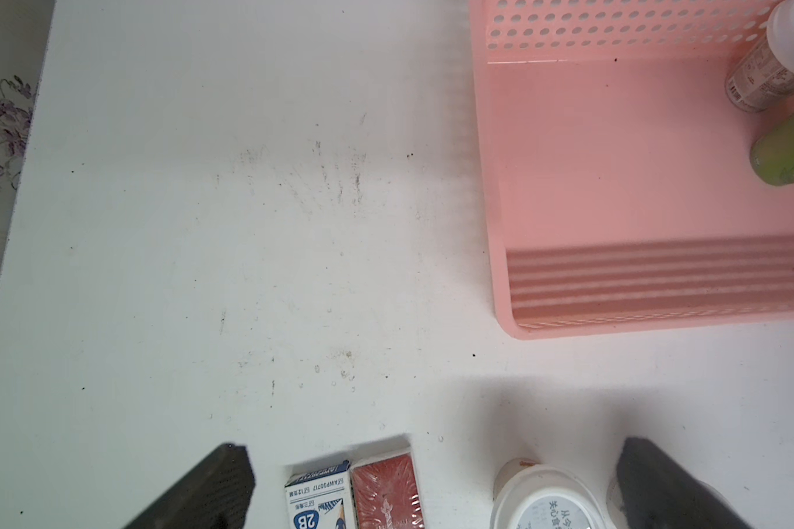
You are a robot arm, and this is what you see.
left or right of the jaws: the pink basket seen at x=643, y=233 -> Right!
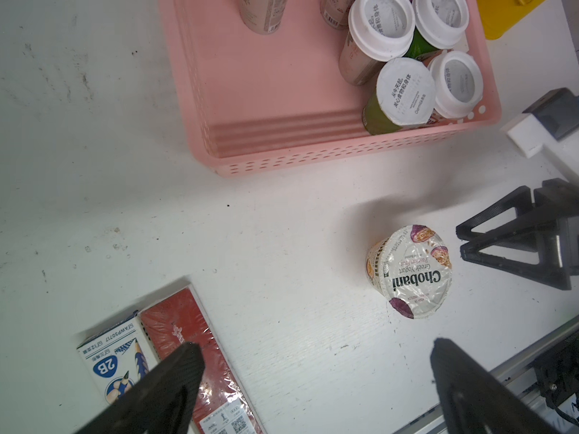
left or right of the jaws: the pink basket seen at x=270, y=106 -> Left!
